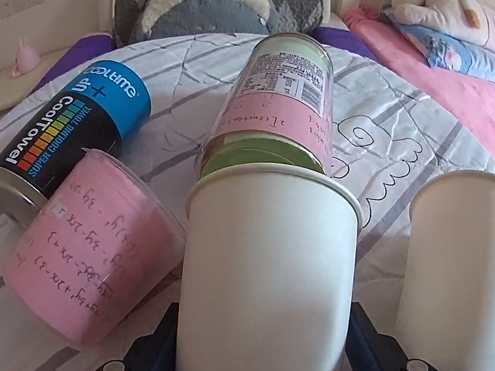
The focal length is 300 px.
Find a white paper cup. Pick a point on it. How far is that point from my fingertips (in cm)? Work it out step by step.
Where the fingertips would meet: pixel (262, 309), depth ≈ 13.1 cm
White paper cup: pixel (268, 271), depth ≈ 8.7 cm
Ahead = object depth - fingertip depth = 8.7 - 13.1 = -4.4 cm
Right of the fingertips ≈ 0.2 cm
Down from the fingertips ≈ -2.3 cm
Total distance = sqrt(ahead^2 + right^2 + down^2) = sqrt((-4.4)^2 + 0.2^2 + (-2.3)^2) = 5.0 cm
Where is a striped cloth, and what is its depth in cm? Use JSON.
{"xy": [393, 138], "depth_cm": 22.6}
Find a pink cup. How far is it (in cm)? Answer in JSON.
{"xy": [101, 242], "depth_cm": 9.9}
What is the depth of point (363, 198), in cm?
18.6
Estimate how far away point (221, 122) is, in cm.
13.8
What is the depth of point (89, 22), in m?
0.82
